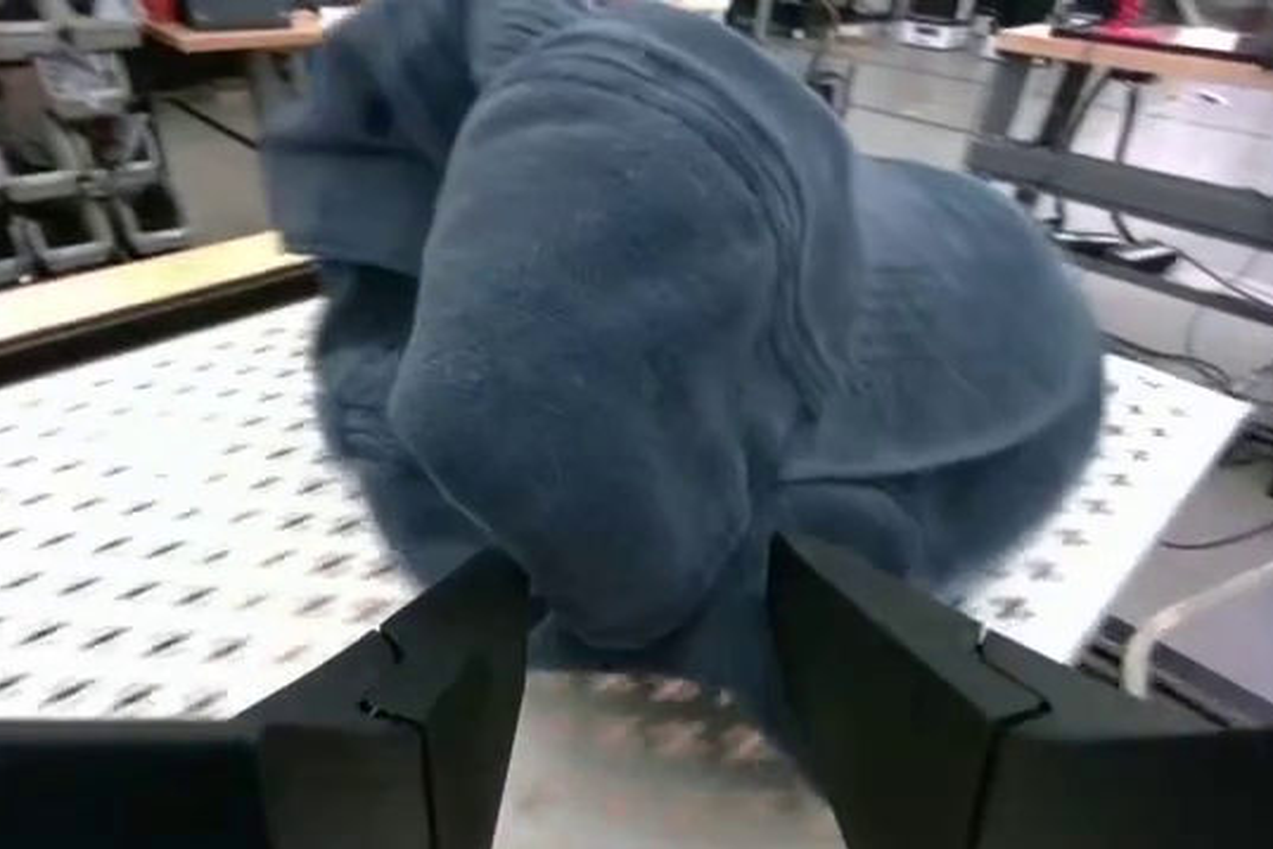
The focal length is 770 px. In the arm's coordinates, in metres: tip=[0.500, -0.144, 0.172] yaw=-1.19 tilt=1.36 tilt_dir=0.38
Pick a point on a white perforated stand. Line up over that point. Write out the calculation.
White perforated stand: pixel (103, 556)
Where the gripper would land: (646, 561)
Offset right in the picture ≈ -0.105 m
Offset up in the picture ≈ 0.032 m
Picture right, in the arm's axes = (cos(yaw), sin(yaw)) = (cos(-1.19), sin(-1.19)) = (0.372, -0.928)
Picture up, in the arm's axes = (-sin(yaw), cos(yaw)) = (0.928, 0.372)
Move = offset right × picture right + offset up × picture up = -0.105 × (0.372, -0.928) + 0.032 × (0.928, 0.372) = (-0.009, 0.109) m
Goal = tip + move = (0.500, -0.144) + (-0.009, 0.109) = (0.491, -0.035) m
Length of the move = √((-0.009)² + 0.109²) = 0.109 m
Already lined up (within 0.02 m)? 0.109 ≥ 0.02, so no
